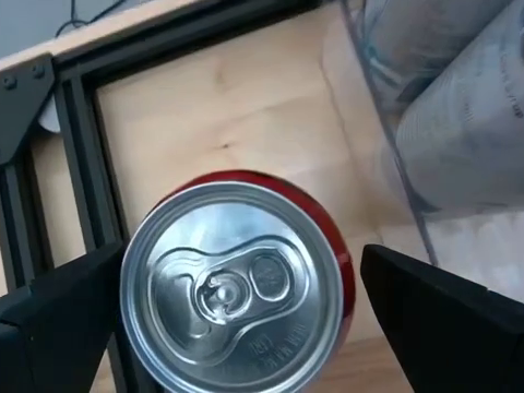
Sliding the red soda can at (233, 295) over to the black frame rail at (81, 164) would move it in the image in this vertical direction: up.
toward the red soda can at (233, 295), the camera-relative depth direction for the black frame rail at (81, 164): closer
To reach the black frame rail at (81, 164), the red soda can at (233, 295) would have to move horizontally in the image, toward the left.
